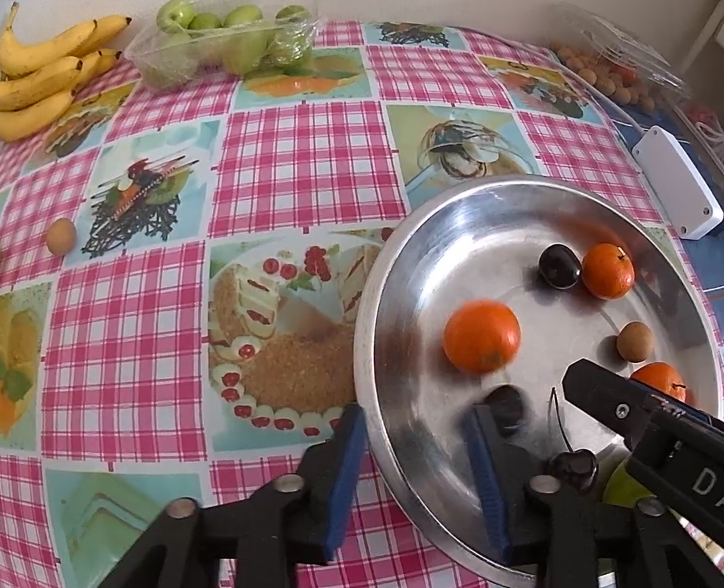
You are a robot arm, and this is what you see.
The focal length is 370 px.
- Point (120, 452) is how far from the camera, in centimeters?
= 14.7
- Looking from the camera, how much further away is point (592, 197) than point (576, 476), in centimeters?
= 6.0
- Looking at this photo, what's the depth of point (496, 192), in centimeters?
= 19.3
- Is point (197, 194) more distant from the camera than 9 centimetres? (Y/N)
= Y
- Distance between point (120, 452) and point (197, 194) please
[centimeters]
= 16.1
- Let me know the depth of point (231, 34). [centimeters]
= 23.3
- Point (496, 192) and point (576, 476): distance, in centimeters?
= 15.7
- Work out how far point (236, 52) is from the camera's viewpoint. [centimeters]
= 25.3
